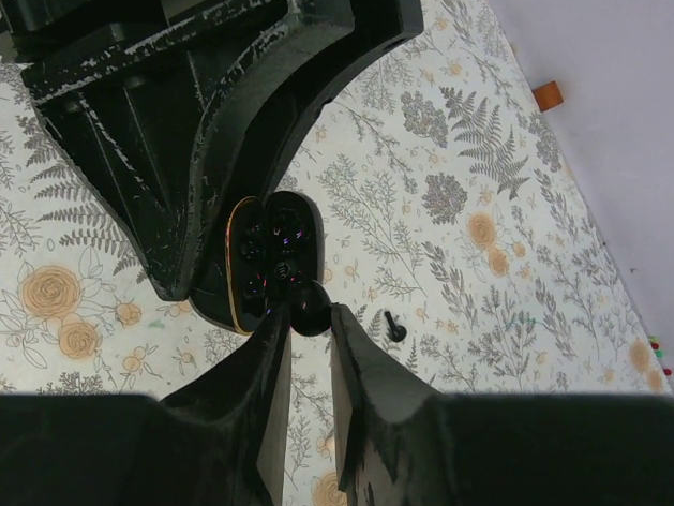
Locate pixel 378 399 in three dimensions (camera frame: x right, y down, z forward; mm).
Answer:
(7, 23, 74)

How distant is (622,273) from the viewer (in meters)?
0.64

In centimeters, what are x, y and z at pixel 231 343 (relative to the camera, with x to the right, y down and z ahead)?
(-8.9, 7.7, 38.7)

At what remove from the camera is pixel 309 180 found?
1.456 feet

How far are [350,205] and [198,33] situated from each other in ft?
1.18

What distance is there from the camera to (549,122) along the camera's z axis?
62.7 cm

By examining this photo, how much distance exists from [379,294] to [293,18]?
0.38 m

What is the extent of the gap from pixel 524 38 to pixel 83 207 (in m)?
0.56

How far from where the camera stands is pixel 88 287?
1.130 feet

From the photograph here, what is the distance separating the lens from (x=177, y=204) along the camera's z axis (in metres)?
0.14

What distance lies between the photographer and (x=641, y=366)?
2.014 feet

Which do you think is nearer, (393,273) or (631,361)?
(393,273)

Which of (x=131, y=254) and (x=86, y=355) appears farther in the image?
(x=131, y=254)

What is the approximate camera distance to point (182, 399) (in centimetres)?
7.4

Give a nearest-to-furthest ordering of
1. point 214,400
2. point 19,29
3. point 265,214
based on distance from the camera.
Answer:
point 214,400, point 19,29, point 265,214

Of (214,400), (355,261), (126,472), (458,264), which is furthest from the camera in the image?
(458,264)

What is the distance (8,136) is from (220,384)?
360mm

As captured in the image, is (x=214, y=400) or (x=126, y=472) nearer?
(x=126, y=472)

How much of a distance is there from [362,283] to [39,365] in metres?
0.28

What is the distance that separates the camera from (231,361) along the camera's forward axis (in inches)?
3.72

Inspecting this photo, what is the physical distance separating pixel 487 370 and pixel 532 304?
4.02 inches

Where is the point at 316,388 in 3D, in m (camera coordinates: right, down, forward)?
(-0.019, 0.121, 0.413)

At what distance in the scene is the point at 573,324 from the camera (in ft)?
1.87
